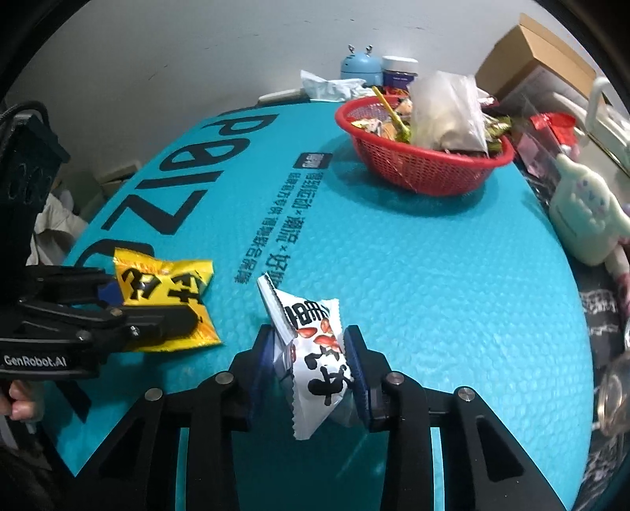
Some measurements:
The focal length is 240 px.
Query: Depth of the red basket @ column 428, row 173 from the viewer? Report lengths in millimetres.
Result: 155
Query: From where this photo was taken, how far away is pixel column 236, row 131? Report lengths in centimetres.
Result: 35.2
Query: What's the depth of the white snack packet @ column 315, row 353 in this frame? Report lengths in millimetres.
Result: 91
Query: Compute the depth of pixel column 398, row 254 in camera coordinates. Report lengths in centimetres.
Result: 16.0
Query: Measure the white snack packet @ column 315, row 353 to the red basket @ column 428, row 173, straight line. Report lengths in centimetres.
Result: 15.0
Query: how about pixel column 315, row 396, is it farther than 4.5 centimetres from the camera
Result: Yes
